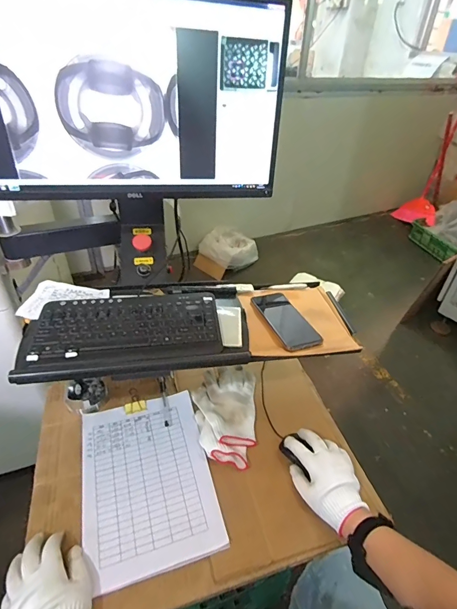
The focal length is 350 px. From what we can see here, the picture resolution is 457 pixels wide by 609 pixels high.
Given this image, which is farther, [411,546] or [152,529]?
[152,529]

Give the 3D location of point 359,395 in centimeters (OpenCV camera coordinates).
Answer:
(57.1, 39.2, 153.3)

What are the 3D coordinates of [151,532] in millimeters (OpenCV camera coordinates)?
(-120, 354, 569)

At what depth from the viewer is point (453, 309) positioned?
1709 millimetres

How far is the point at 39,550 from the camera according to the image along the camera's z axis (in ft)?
1.736

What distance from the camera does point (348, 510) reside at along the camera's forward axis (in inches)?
22.07

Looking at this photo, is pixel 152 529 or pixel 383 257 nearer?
pixel 152 529

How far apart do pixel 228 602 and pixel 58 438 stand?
444 millimetres

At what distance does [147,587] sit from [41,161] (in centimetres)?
68.7

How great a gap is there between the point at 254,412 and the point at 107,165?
555 millimetres

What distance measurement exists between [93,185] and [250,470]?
1.940ft

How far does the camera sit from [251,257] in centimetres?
226.8

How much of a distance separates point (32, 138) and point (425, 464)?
1.553 m

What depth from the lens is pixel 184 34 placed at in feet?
1.833

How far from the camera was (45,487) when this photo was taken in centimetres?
62.5

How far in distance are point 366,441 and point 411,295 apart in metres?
1.172

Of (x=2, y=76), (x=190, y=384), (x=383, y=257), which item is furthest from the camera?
(x=383, y=257)

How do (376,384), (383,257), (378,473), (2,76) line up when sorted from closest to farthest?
1. (2,76)
2. (378,473)
3. (376,384)
4. (383,257)

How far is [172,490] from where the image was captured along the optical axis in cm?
61.8

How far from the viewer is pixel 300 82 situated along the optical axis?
6.638 ft

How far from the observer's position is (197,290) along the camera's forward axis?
754 mm

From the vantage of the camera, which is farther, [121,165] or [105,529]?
[121,165]

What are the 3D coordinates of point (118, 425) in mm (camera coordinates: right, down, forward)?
(-215, 236, 710)
